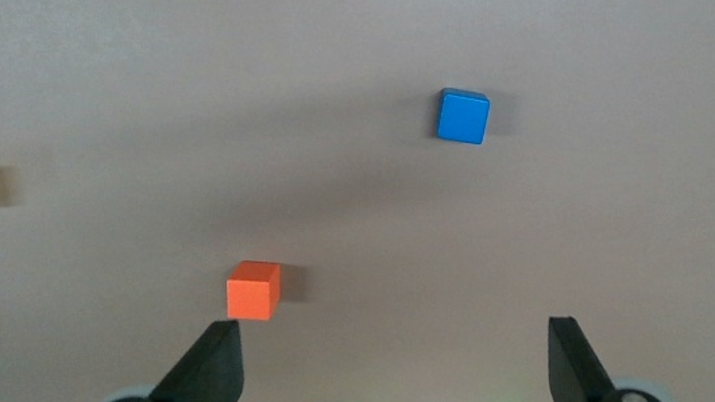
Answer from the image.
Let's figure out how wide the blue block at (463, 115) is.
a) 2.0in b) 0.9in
a) 2.0in
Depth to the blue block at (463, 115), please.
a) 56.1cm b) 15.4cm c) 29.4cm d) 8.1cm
a) 56.1cm
